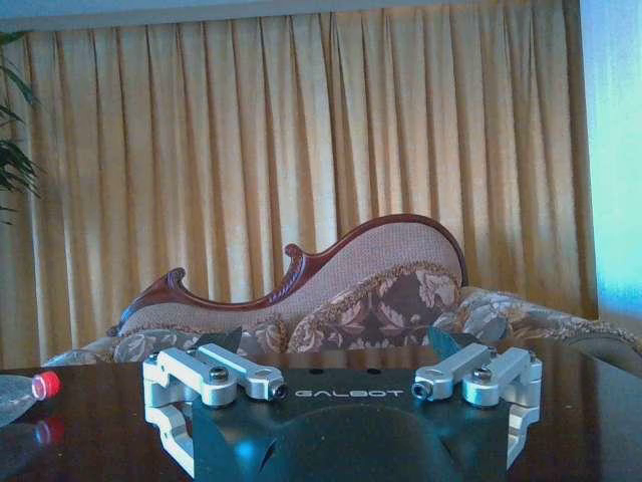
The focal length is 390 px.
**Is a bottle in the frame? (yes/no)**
yes

